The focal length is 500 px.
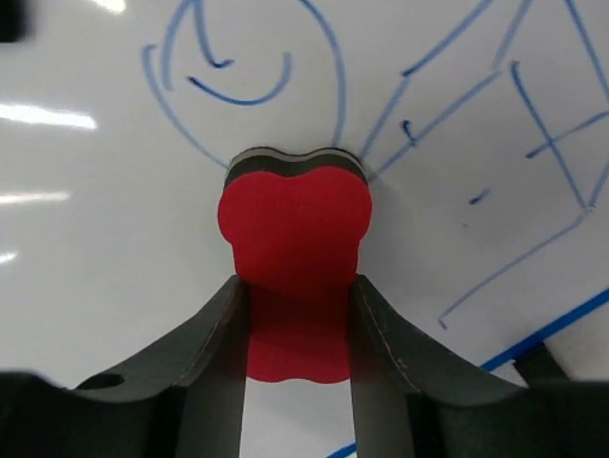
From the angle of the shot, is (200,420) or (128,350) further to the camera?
(128,350)

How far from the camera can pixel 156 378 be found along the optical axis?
0.245ft

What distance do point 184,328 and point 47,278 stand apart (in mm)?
82

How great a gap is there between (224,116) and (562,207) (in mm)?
108

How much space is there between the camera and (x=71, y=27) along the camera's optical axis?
0.409ft

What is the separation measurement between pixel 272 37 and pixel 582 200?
0.354 ft

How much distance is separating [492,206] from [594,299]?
0.184 feet

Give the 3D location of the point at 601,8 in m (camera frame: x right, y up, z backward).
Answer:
(0.078, 0.058, -0.130)

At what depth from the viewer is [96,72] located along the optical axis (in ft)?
0.42

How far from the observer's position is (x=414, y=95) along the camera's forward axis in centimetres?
13.6

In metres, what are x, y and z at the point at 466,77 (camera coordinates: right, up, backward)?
(0.044, 0.041, -0.134)

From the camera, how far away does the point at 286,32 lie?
12.7cm

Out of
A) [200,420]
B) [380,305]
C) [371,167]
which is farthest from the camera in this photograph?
[371,167]

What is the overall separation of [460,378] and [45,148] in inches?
4.90

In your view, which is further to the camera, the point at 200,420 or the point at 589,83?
the point at 589,83

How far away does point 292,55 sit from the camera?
0.13 metres

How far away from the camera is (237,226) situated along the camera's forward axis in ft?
0.42

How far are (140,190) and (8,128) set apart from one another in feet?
0.13

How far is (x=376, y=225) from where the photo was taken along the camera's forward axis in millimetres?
155

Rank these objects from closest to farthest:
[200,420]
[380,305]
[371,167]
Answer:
[200,420] < [380,305] < [371,167]

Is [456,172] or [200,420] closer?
[200,420]

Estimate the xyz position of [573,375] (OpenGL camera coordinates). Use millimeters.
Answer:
(101, -55, -187)

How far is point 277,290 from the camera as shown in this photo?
135 millimetres
